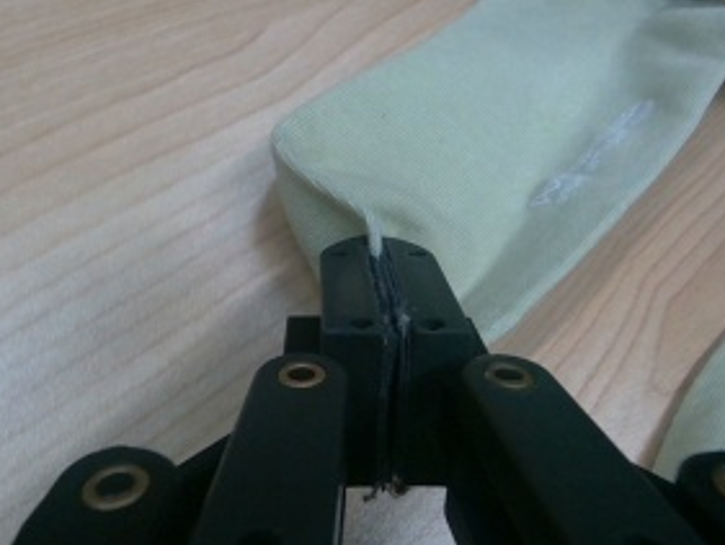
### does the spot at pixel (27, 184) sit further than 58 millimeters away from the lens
Yes.

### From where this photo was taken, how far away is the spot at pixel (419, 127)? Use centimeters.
13.2 centimeters.

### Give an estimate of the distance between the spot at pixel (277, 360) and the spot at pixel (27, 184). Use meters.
0.077 meters.

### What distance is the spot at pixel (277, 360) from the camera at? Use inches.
2.9 inches.

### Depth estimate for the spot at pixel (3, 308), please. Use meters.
0.100 meters.

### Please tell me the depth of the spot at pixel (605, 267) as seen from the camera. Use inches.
5.5 inches.

